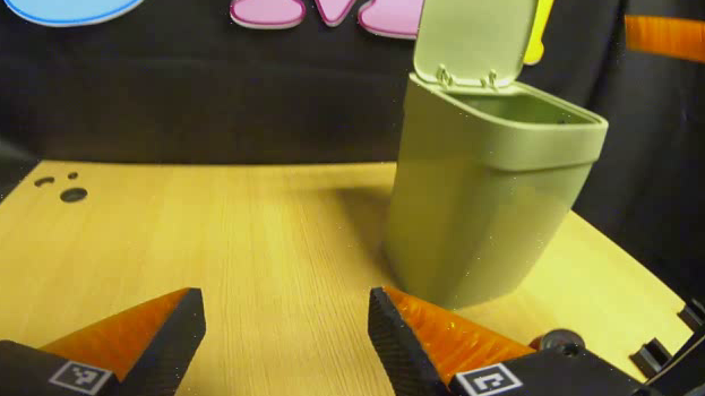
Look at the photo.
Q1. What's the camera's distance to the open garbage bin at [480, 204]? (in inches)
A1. 13.5in or so.

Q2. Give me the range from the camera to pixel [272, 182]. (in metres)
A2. Pixel [272, 182] sits about 0.649m away.

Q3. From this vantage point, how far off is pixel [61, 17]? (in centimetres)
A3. Approximately 33.8cm.

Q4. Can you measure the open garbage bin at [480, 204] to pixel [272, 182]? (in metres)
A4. Around 0.412m.

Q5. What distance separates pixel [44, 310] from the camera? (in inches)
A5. 11.7in or so.

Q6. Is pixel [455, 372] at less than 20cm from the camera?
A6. yes

